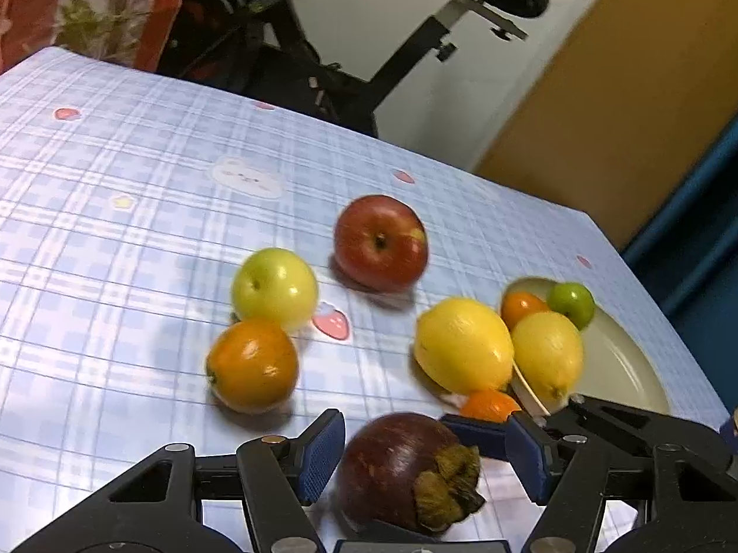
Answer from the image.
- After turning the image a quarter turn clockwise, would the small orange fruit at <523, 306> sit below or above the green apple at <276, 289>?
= below
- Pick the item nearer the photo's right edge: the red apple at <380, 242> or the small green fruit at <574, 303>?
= the small green fruit
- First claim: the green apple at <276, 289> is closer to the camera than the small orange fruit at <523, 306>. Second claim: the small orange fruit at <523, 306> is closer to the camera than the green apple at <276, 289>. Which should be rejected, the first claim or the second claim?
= the second claim
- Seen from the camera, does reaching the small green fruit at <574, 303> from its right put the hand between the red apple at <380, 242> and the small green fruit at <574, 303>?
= no
